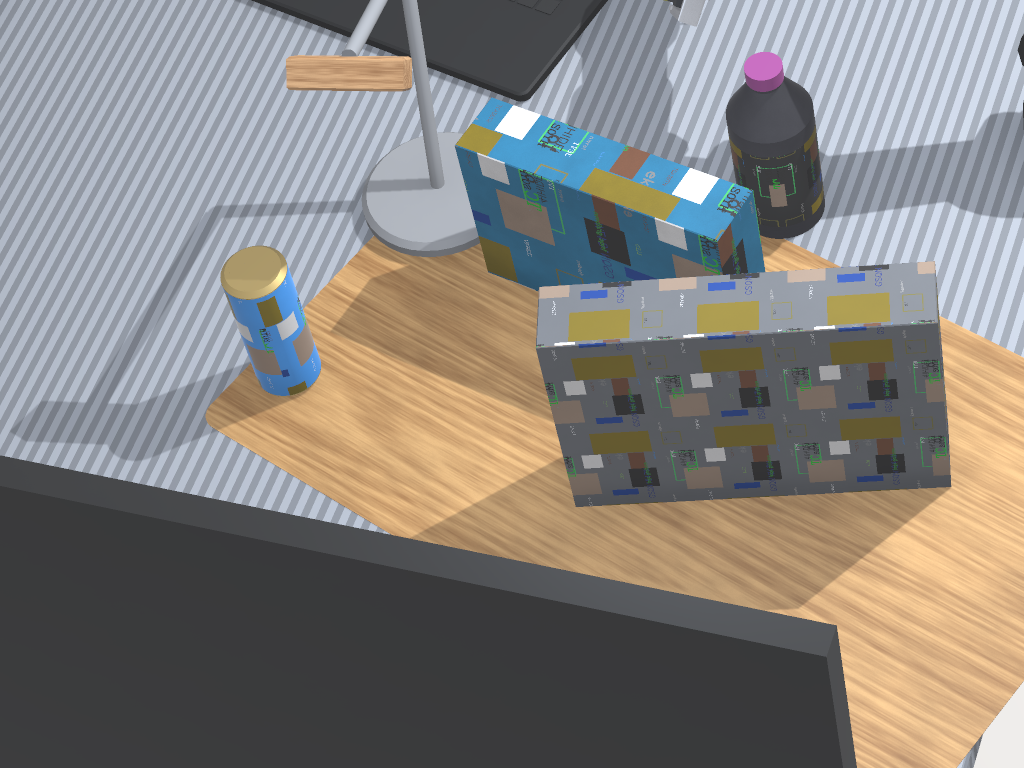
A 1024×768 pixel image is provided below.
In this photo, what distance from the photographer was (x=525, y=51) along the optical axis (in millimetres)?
2621

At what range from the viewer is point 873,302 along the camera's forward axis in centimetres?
215.6

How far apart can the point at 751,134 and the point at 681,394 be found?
0.265 meters

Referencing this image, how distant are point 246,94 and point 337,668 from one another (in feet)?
3.169

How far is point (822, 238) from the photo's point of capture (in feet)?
8.071

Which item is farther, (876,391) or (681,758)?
(876,391)

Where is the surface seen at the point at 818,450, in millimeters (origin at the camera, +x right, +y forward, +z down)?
(227, 2265, 49)

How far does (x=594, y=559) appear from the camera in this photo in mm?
2307

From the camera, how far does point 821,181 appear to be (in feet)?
8.045

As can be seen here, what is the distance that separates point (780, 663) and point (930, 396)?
24.46 inches

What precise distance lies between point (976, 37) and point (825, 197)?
0.209 m

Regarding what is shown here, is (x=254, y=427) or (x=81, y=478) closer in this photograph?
(x=81, y=478)

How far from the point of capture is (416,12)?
7.981 feet

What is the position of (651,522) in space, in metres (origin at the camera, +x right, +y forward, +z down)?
(0.106, 2.319, 0.105)

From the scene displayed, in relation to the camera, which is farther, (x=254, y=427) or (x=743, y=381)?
(x=254, y=427)

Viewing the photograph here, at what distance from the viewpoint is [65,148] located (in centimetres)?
265.7

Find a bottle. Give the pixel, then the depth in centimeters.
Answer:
(776, 148), 237.9 centimeters

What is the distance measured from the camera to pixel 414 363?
8.036 feet
